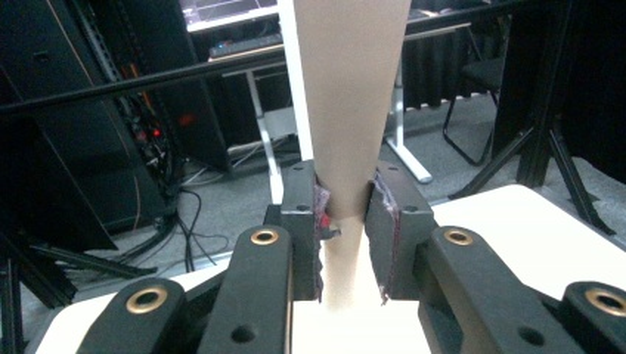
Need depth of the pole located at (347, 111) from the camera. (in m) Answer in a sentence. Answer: The pole located at (347, 111) appears at a camera distance of 0.07 m.
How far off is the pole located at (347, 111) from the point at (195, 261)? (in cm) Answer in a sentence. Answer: Between the point at (195, 261) and the pole located at (347, 111), the distance is 141 cm.
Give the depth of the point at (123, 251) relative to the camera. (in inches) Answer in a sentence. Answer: The z-distance from the camera to the point at (123, 251) is 56 in.
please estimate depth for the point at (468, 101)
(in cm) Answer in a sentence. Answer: In camera coordinates, the point at (468, 101) has a depth of 236 cm.
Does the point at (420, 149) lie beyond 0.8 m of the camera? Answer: Yes
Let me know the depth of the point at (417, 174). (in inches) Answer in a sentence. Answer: In this image, the depth of the point at (417, 174) is roughly 65 in.
